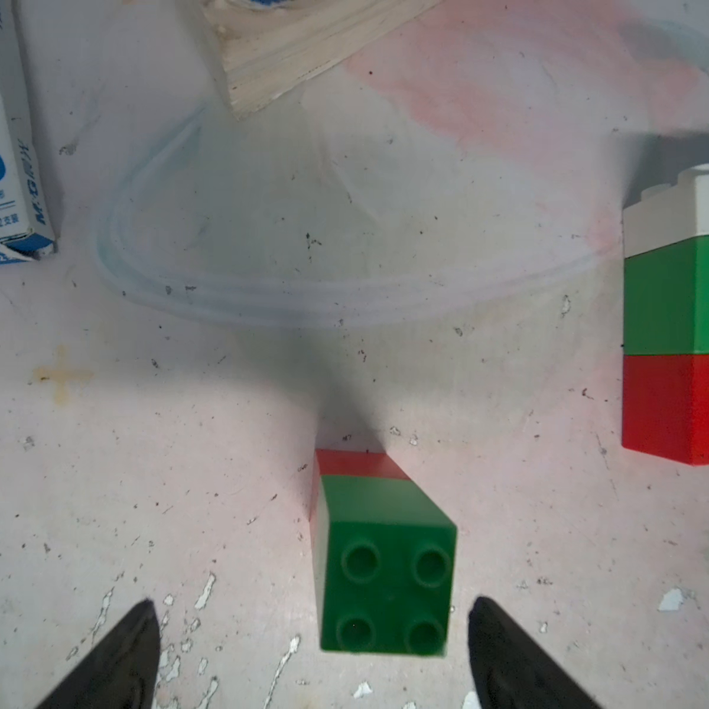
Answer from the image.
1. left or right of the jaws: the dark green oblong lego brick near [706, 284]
Right
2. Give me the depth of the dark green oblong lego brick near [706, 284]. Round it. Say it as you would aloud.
Fourteen centimetres
